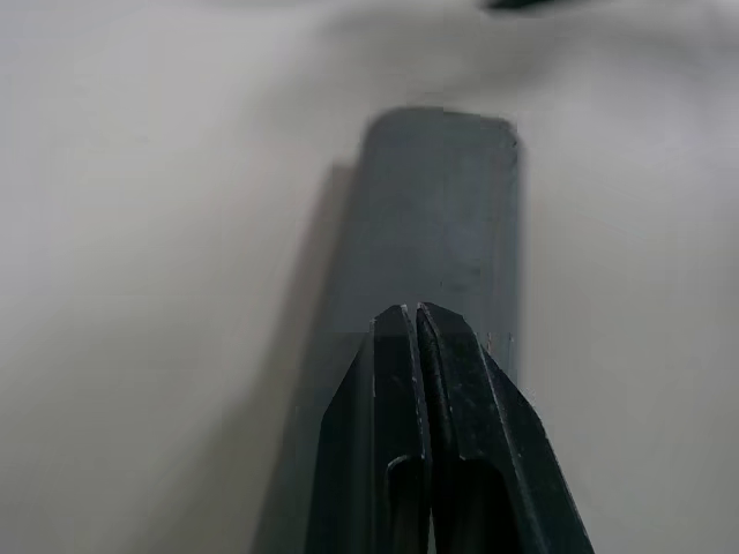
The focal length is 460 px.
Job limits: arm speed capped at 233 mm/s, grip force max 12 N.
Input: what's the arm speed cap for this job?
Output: 233 mm/s
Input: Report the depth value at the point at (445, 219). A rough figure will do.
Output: 118 millimeters
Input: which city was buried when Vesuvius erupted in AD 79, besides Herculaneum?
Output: Pompeii was buried by that eruption too.
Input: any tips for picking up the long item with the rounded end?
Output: Line the jaws up across its narrow width and close gently so it doesn't slide or get scratched.
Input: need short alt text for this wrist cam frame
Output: Dark gripper jaws reach over a long grey item with rounded corners on a pale surface.
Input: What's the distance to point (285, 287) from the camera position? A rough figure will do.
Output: 154 millimeters
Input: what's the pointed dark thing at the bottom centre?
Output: It's the gripper's own pair of jaws, seen close together.
